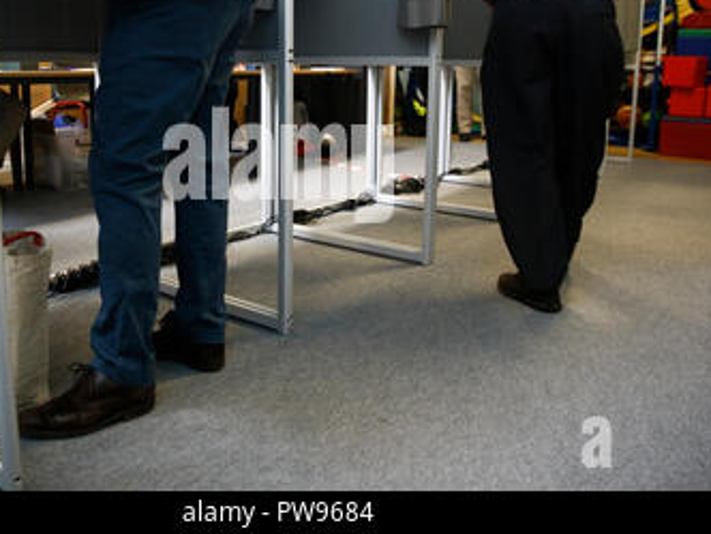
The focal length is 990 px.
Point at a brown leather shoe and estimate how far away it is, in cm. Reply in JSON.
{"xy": [86, 408], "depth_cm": 211.9}
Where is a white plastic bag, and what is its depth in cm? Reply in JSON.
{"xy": [16, 318], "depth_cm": 214.6}
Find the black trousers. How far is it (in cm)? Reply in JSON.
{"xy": [549, 119], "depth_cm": 277.4}
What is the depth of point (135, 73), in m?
2.011
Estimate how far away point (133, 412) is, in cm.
217.2
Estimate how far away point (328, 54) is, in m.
3.360
